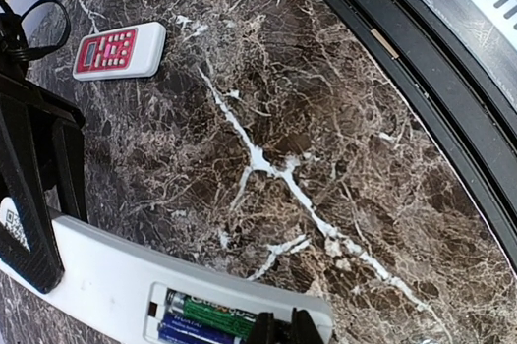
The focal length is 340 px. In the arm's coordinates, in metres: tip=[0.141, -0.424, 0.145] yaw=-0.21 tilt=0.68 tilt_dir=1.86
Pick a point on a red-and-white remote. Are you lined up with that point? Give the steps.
Red-and-white remote: at (121, 53)
Where the gripper would land, going straight down: (355, 255)
Error right in the picture ≈ -0.212 m
Error up in the picture ≈ 0.183 m
Picture right, in the arm's axes = (cos(yaw), sin(yaw)) = (cos(-0.21), sin(-0.21)) = (0.978, -0.208)
Picture up, in the arm's axes = (-sin(yaw), cos(yaw)) = (0.208, 0.978)
Move = error right × picture right + error up × picture up = -0.212 × (0.978, -0.208) + 0.183 × (0.208, 0.978) = (-0.169, 0.223) m
Goal = tip + move = (0.141, -0.424) + (-0.169, 0.223) = (-0.028, -0.201) m
Distance to move = √((-0.169)² + 0.223²) = 0.280 m
Lined up (within 0.02 m)? 0.280 ≥ 0.02, so no
